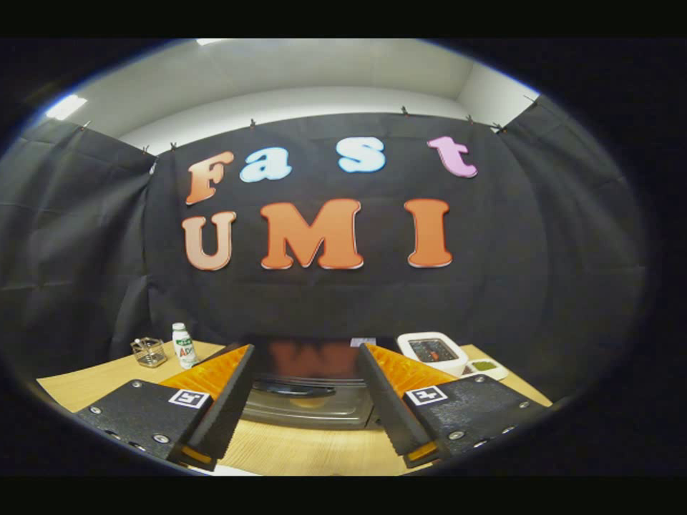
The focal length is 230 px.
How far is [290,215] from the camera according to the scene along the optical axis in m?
0.89

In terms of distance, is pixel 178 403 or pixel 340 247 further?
pixel 340 247

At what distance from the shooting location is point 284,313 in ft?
2.97

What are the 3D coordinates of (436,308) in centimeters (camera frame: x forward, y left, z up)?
(83.4, -36.5, -21.8)

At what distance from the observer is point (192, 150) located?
3.171ft

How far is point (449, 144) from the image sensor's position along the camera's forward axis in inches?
32.63

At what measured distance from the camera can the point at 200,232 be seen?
952 mm

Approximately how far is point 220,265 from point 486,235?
1132 millimetres

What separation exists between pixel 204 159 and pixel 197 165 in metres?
0.05

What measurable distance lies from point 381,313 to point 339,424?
1.846 feet

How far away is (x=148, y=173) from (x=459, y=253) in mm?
1773

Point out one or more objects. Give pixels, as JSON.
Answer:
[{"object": "wooden table", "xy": [312, 450]}]

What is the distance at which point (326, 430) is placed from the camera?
0.32 m

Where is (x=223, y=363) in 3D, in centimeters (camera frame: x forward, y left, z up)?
(10.8, 6.6, -7.0)

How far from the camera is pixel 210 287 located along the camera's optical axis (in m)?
0.95

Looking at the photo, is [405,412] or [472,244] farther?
[472,244]

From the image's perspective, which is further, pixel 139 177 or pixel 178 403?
pixel 139 177

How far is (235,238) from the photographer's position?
3.046 ft
